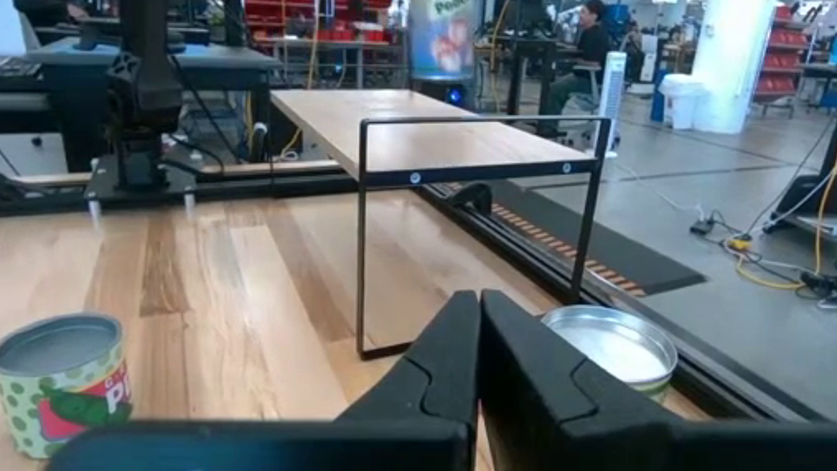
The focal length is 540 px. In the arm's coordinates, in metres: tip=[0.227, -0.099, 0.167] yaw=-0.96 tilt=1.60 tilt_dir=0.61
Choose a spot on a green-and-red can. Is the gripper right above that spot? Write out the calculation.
Green-and-red can: pixel (56, 381)
Going straight down, the gripper lands: below the image
Gap right in the image ≈ -0.197 m
Gap up in the image ≈ 0.139 m
Image right, in the arm's axes = (cos(yaw), sin(yaw)) = (cos(-0.96), sin(-0.96)) = (0.574, -0.819)
Image up, in the arm's axes = (-sin(yaw), cos(yaw)) = (0.819, 0.574)
Move = gap right · image right + gap up · image up = -0.197 · (0.574, -0.819) + 0.139 · (0.819, 0.574) = (0.001, 0.241) m
Target = tip + move = (0.227, -0.099) + (0.001, 0.241) = (0.228, 0.142) m
Length of the move = √(0.001² + 0.241²) = 0.241 m
Lined up (within 0.02 m)? 0.241 ≥ 0.02, so no
